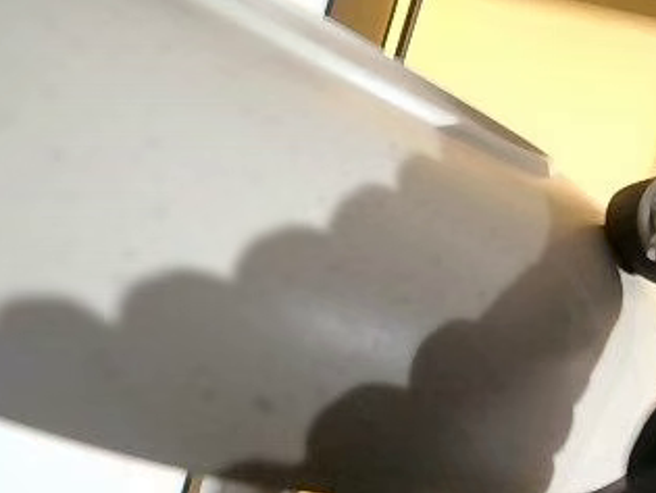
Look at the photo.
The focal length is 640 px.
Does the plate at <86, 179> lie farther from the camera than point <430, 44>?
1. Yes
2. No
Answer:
2
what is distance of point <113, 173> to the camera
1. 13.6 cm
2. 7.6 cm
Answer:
2
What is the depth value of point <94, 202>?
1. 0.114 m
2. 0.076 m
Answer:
2
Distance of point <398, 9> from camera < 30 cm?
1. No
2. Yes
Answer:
1
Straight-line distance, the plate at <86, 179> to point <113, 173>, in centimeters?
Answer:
0.3 cm
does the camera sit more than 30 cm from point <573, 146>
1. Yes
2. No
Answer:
1
